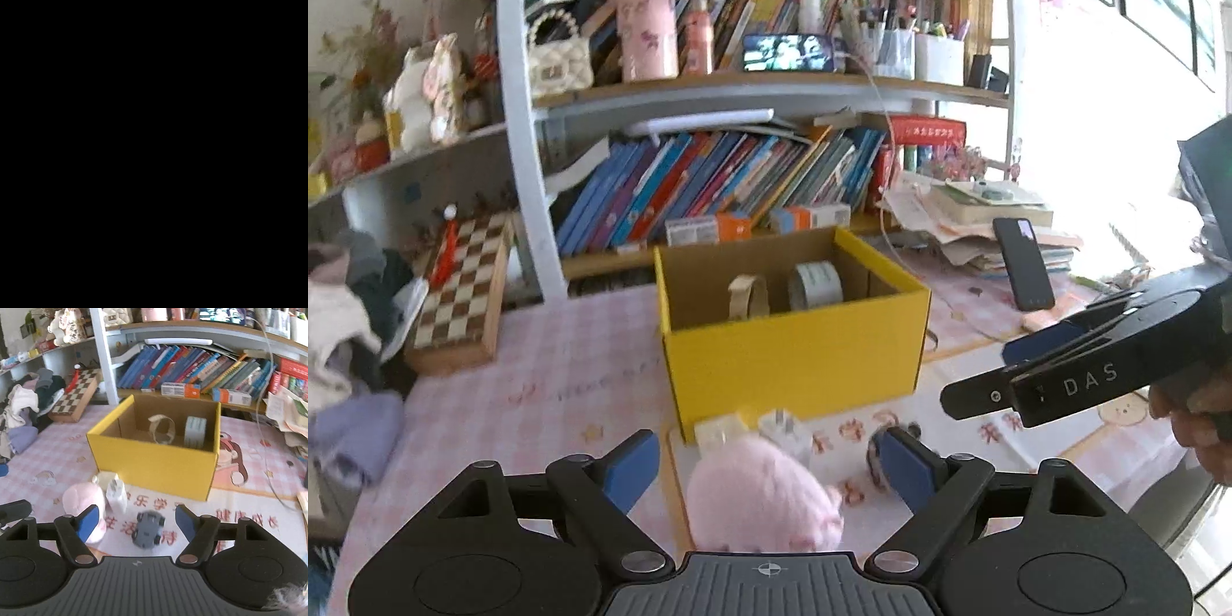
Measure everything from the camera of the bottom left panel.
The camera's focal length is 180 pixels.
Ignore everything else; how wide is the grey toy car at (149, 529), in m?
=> 0.041 meters, roughly.
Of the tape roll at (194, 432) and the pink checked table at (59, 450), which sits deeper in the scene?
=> The pink checked table lies farther out.
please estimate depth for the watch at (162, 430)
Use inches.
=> About 19.6 inches from the camera.
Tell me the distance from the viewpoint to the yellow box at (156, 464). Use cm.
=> Estimated at 30.0 centimeters.
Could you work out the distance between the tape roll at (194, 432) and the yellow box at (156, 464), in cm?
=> That's roughly 14.1 centimeters.
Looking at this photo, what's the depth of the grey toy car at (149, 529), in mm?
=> 249 millimeters.
